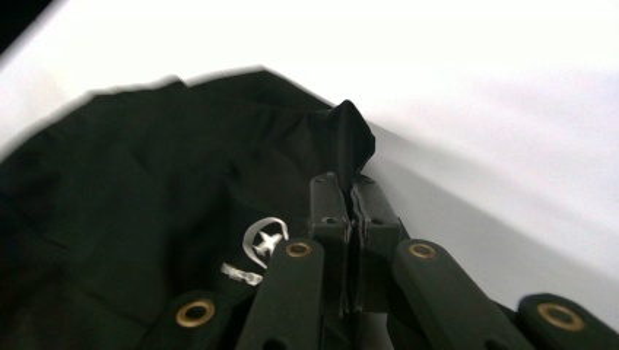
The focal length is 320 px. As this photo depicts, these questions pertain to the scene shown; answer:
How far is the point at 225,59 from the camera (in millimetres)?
226

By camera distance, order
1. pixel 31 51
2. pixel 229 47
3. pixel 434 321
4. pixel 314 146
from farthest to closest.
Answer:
pixel 31 51
pixel 229 47
pixel 314 146
pixel 434 321

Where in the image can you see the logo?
(264, 244)

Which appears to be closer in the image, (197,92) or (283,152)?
(283,152)

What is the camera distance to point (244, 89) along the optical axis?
7.80 inches

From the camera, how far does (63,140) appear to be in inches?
9.82

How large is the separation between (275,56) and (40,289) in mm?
200

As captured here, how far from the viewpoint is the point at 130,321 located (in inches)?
6.01

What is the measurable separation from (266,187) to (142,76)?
0.574 ft

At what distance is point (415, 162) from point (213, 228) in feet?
0.345

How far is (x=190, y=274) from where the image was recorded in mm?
157

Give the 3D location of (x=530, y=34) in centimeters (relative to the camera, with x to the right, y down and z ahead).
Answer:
(10.1, -6.4, 14.4)

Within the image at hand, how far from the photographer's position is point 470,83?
0.481 ft

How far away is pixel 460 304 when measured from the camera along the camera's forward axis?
5.4 cm

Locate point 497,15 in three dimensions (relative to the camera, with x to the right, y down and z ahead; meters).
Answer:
(0.092, -0.078, 0.155)

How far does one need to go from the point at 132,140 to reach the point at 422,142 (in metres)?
0.191

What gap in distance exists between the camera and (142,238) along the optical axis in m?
0.177

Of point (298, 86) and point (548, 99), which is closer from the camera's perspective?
point (548, 99)
